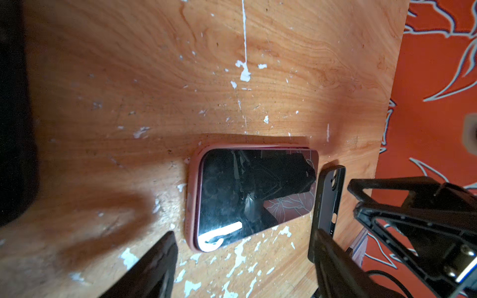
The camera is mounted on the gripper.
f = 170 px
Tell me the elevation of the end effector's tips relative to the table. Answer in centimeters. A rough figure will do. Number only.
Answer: 4
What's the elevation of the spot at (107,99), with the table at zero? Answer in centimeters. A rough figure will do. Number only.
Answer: 0
